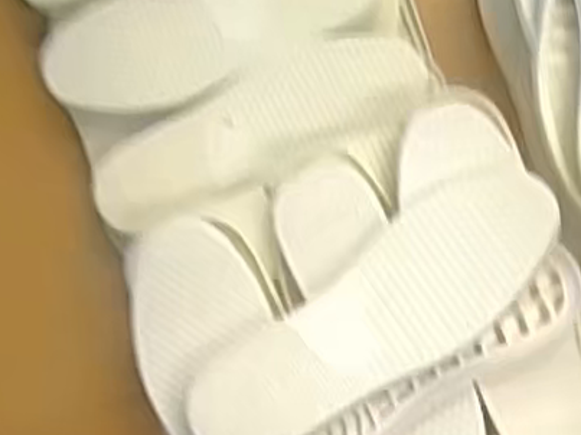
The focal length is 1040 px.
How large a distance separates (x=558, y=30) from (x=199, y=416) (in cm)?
36.3

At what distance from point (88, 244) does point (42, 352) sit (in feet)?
0.327

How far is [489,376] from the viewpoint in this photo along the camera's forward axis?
67.5cm

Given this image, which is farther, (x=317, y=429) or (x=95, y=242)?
(x=95, y=242)

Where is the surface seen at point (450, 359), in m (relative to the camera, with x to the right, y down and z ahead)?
(0.104, 0.092, 0.671)

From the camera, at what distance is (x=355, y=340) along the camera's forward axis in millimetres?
677

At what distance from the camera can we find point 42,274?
0.907 meters

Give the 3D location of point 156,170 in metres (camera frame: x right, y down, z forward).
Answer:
(-0.107, -0.037, 0.849)

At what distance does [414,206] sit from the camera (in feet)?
2.327

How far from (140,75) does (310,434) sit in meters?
0.350

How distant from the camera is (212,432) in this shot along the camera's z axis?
26.05 inches

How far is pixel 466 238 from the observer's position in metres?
0.691

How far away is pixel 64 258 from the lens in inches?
35.81

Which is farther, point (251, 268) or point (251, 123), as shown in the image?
point (251, 123)

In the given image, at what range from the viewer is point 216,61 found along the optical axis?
2.799ft

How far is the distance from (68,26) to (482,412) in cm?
47.0

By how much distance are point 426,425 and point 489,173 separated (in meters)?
0.174

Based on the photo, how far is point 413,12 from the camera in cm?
91.7

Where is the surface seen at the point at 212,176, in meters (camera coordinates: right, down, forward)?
(-0.062, -0.033, 0.847)

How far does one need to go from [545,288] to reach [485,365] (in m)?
0.065

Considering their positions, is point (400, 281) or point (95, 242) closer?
point (400, 281)
